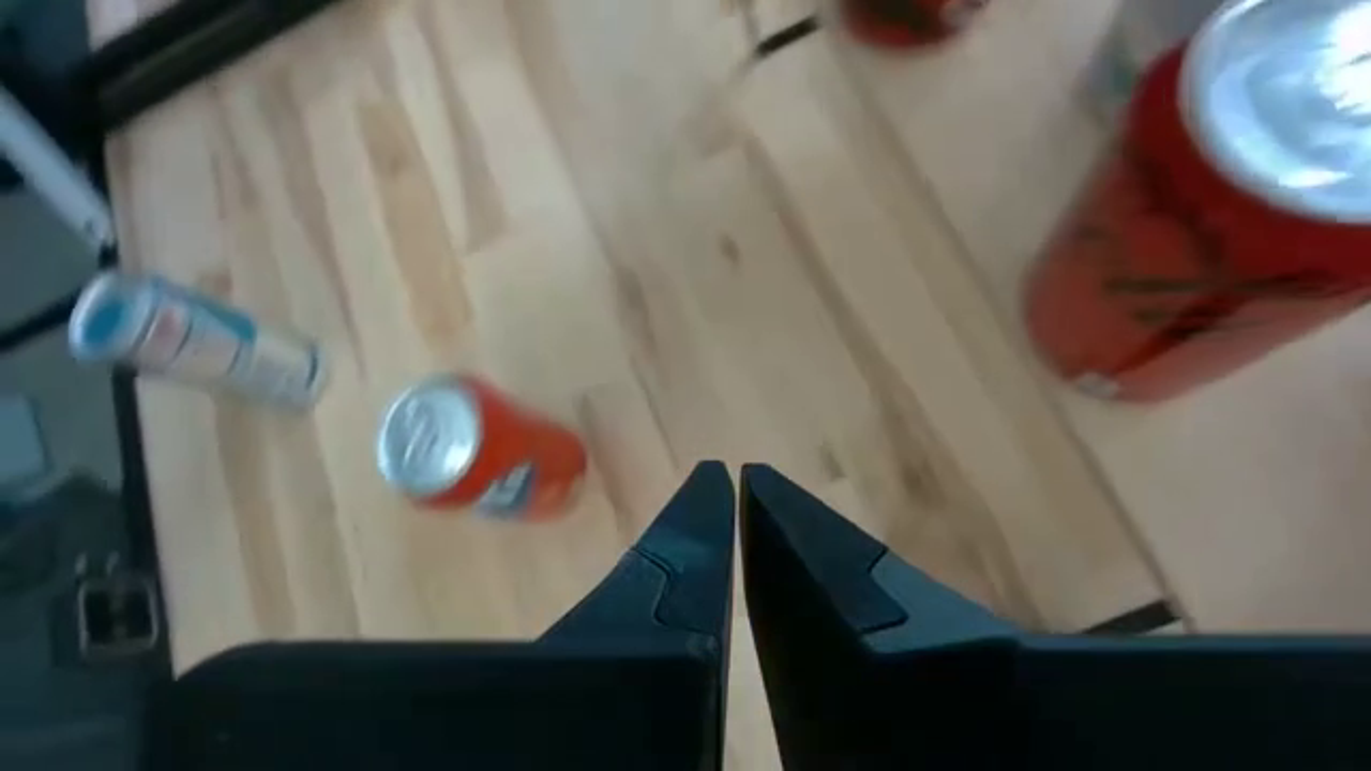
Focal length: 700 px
If a divider is placed between the silver can at (151, 324) and the red can at (474, 452), on which side of it in the image does the silver can at (151, 324) end up, right or left?
(1) left
(2) right
Answer: 1
Which way would a fan aimed from the silver lid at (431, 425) at the silver can at (151, 324) push the air, right or left as seen by the camera?
(1) right
(2) left
Answer: 2
Within the frame, could more equal-width items be lined up side by side to the right of the silver lid than to its left?
(1) yes
(2) no
Answer: 1
